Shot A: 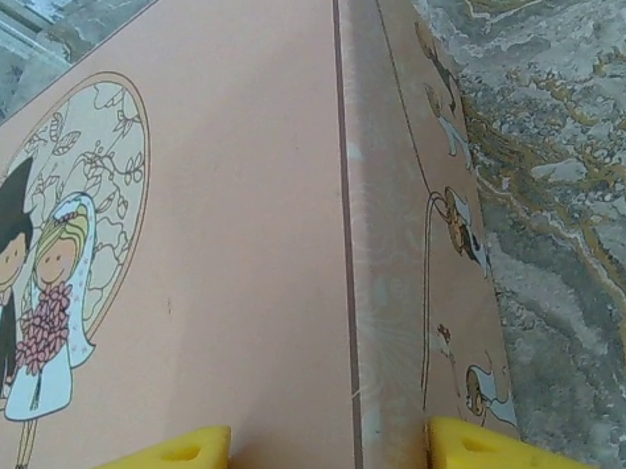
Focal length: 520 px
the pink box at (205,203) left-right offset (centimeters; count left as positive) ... 2.9
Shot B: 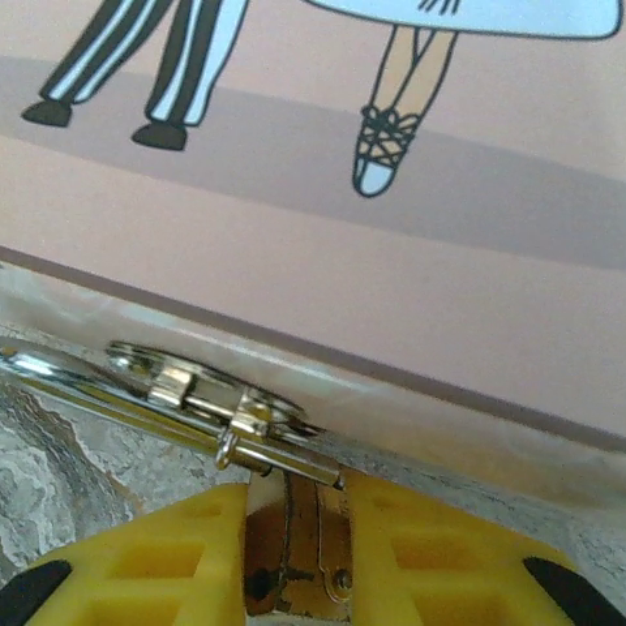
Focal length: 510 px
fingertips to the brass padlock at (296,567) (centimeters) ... 1.6
